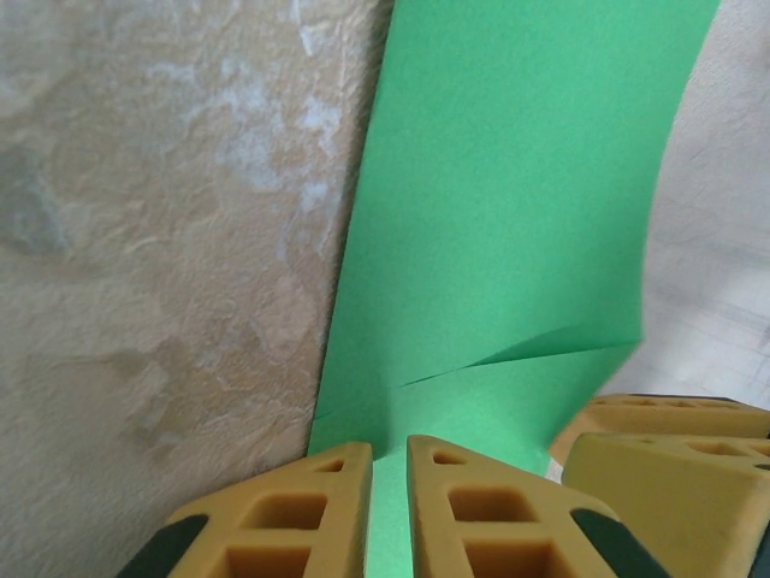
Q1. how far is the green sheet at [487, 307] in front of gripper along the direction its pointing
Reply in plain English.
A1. Still 1.9 cm.

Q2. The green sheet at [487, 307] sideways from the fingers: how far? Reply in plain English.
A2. Just about 2.2 cm right.

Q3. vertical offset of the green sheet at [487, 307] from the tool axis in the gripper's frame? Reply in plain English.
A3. Nudge it 2.4 cm up.

